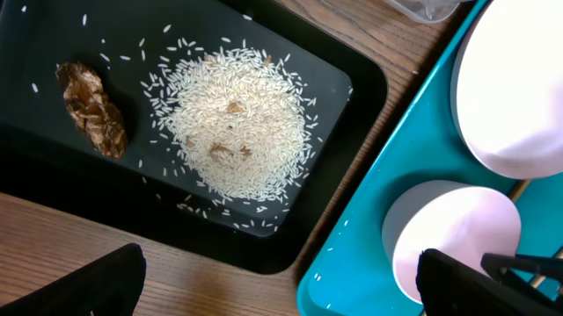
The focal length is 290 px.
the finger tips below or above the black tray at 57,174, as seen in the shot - below
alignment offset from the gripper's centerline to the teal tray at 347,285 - 2.7 inches right and 7.1 inches down
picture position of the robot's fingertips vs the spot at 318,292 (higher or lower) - higher
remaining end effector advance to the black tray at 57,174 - 4.7 inches
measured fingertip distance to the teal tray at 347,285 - 9.4 inches
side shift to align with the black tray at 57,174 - 6.8 inches left
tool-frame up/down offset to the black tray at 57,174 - 1.3 inches down
